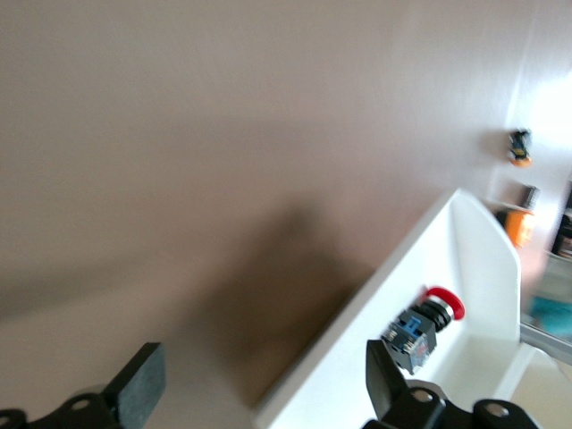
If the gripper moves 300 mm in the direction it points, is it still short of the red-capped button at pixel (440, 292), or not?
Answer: No.
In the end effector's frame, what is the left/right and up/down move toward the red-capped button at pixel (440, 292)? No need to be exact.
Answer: 185 mm right, 44 mm down.
